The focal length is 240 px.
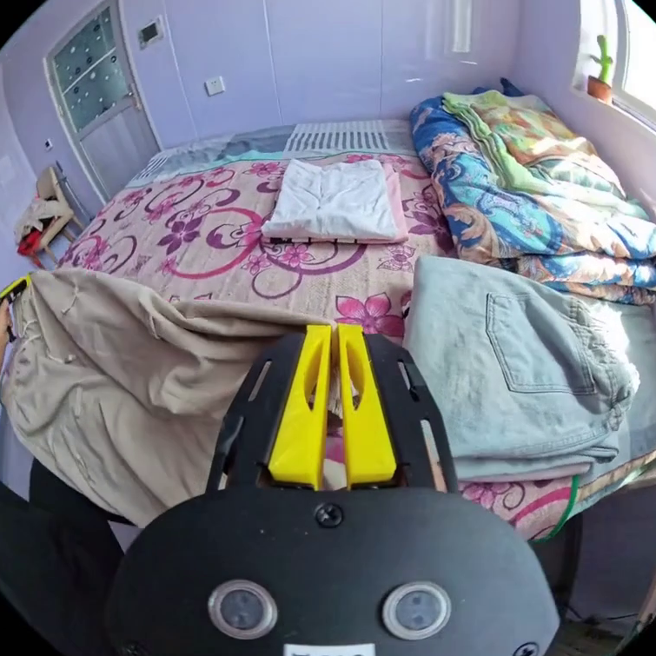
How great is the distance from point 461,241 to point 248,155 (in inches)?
37.33

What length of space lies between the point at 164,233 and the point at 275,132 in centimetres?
88.3

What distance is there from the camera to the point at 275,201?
61.0 cm

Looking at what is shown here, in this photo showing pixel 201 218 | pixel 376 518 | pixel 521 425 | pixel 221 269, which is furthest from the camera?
pixel 201 218

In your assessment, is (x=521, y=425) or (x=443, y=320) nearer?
(x=521, y=425)

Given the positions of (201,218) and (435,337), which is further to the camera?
(201,218)

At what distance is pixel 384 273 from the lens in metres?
0.466

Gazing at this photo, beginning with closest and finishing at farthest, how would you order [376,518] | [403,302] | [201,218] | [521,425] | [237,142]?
[376,518] → [521,425] → [403,302] → [201,218] → [237,142]

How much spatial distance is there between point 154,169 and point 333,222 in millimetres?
1295

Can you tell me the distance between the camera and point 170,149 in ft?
3.834

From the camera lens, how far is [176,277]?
505 mm

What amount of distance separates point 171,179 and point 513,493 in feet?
4.802

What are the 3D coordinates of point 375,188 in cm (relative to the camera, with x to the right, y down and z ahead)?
(12.3, -36.3, 57.4)

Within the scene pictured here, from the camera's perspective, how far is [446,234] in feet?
1.668

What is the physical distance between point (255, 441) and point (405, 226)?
54.4 cm

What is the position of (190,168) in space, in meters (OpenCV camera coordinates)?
(-0.651, -0.747, 0.906)

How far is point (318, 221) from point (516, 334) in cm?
40.7

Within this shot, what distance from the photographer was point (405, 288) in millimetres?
441

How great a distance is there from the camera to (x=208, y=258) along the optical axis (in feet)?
1.735

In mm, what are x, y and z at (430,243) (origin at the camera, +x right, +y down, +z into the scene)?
(225, -186, 493)

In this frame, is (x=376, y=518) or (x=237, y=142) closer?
(x=376, y=518)

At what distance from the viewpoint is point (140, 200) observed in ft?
2.589

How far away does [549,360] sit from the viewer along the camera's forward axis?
0.870ft
